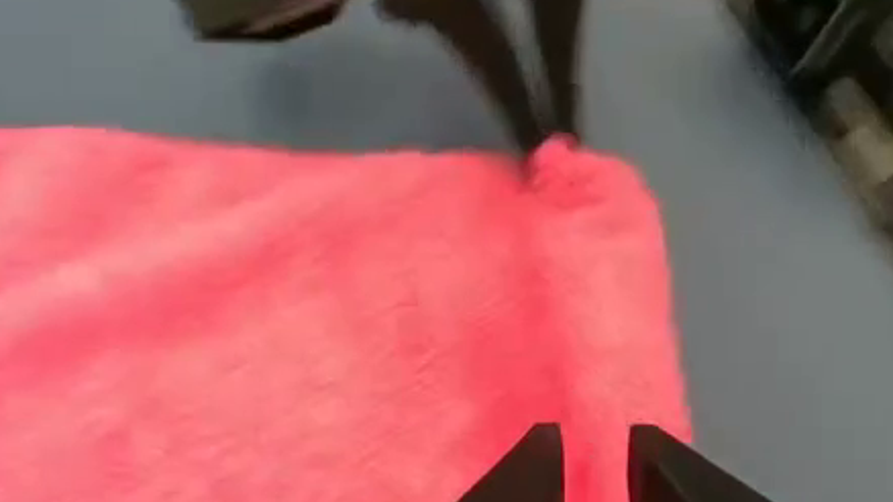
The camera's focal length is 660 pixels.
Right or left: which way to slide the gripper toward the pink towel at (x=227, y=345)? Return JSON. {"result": "left"}
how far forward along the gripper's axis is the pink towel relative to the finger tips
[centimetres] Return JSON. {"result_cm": 7.8}
